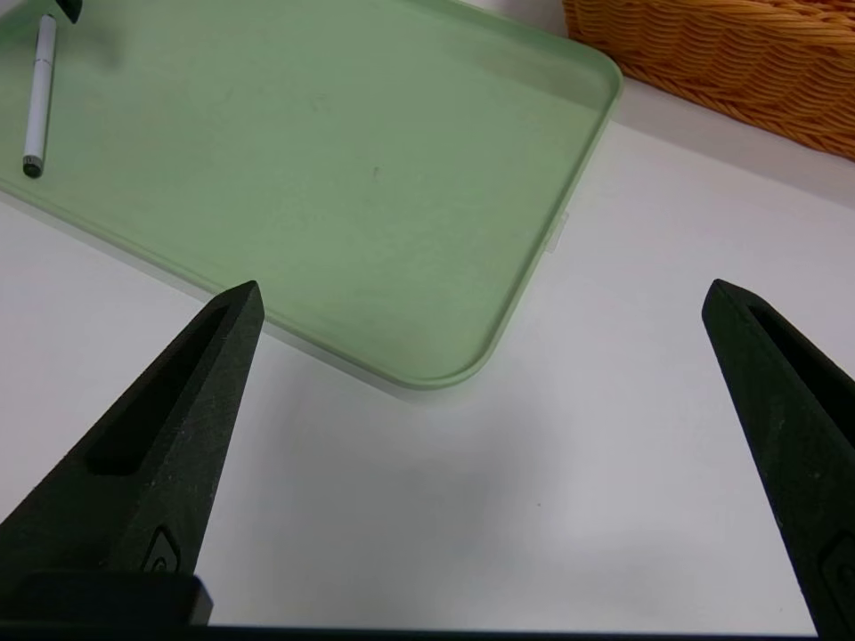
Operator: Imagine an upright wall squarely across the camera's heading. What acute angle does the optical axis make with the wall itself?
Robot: 28 deg
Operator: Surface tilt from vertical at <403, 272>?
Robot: 90 deg
